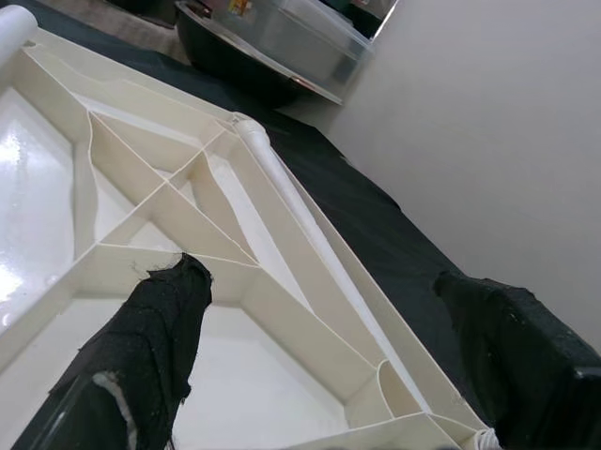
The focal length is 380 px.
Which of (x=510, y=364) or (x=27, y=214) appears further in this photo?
(x=27, y=214)

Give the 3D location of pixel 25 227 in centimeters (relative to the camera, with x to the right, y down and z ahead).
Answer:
(-13.8, 0.1, 18.5)

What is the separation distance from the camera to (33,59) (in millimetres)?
285

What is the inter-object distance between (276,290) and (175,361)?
166mm

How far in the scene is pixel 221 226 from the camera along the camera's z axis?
0.941 feet

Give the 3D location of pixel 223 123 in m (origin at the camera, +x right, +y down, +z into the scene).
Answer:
(-0.092, -0.113, 0.422)

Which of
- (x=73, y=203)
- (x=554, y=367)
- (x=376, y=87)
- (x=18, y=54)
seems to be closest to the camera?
(x=554, y=367)

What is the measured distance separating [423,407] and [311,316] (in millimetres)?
80

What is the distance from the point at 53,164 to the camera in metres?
0.24

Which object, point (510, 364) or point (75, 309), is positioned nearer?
point (510, 364)

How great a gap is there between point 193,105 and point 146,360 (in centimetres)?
41.1

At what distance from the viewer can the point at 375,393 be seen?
0.21 metres

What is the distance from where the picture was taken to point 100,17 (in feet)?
2.94

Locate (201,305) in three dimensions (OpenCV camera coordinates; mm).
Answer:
(-26, 20, 94)

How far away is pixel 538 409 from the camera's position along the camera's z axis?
0.222ft

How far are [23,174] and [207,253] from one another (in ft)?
0.37

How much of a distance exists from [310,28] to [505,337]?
33.38 inches

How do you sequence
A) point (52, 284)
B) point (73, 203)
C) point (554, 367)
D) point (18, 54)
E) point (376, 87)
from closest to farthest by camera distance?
point (554, 367)
point (52, 284)
point (73, 203)
point (18, 54)
point (376, 87)

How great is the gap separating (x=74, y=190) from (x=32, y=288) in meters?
0.09

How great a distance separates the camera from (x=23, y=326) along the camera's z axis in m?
0.14

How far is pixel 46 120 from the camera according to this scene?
0.28 metres

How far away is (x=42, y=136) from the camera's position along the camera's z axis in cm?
26.1

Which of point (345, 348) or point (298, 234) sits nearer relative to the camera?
point (345, 348)
